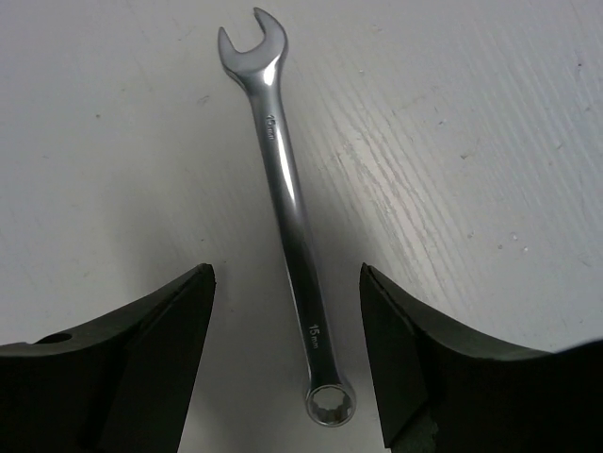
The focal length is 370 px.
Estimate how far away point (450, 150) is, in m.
0.16
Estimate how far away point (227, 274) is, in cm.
16.9
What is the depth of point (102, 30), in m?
0.17
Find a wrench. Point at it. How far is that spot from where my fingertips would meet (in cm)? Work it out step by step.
Where the fingertips would meet: pixel (286, 273), depth ≈ 14.9 cm
Wrench: pixel (256, 68), depth ≈ 15.9 cm
Forward = object depth - fingertip depth = 15.9 - 14.9 = 1.0 cm
Right of the fingertips ≈ -1.3 cm
Down from the fingertips ≈ -8.7 cm
Total distance = sqrt(forward^2 + right^2 + down^2) = sqrt(1.0^2 + (-1.3)^2 + (-8.7)^2) = 8.9 cm
